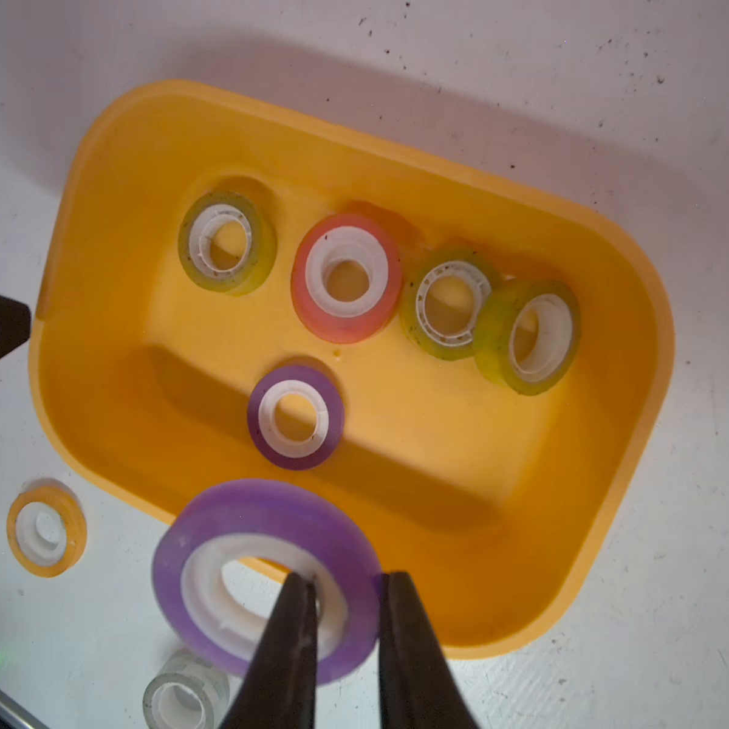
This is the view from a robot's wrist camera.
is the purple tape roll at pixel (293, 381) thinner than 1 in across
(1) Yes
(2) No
(2)
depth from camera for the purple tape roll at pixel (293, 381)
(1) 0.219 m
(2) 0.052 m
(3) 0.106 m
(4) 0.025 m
(1)
